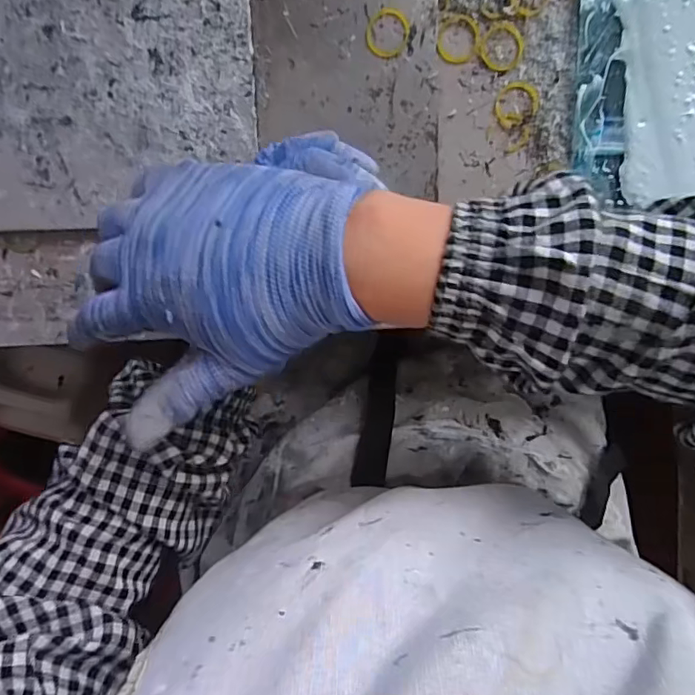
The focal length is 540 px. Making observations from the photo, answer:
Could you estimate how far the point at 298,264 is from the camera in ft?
0.75

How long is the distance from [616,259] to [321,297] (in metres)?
0.12

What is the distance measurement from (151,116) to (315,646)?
32.6cm

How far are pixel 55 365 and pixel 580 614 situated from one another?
26.90 inches

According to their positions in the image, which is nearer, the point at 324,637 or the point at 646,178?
the point at 324,637

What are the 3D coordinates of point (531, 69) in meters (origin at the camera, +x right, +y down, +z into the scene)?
(0.126, -0.190, 0.366)

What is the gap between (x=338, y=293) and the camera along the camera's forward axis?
22.6 centimetres

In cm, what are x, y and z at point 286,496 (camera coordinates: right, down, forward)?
(-4.7, 11.4, 41.1)

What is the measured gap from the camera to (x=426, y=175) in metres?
0.37

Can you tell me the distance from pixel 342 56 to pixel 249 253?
200 mm

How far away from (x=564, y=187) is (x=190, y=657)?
0.795 ft

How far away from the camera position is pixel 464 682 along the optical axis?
171 millimetres

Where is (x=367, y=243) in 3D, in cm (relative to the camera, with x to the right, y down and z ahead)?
(0.8, -4.4, 22.6)

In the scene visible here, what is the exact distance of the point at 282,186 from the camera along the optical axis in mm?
245

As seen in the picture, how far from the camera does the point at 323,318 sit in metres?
0.24

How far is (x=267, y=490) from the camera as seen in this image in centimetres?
43.0

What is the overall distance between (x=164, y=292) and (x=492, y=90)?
26.9 cm

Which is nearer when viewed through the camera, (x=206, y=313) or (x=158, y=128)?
(x=206, y=313)

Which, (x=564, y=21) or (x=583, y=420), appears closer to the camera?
(x=564, y=21)

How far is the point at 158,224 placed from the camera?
245 mm

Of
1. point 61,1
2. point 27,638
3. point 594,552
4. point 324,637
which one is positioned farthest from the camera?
point 61,1

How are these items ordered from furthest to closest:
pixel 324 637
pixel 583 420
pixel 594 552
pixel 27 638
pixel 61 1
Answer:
pixel 583 420 → pixel 61 1 → pixel 27 638 → pixel 594 552 → pixel 324 637

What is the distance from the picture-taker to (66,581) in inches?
11.64
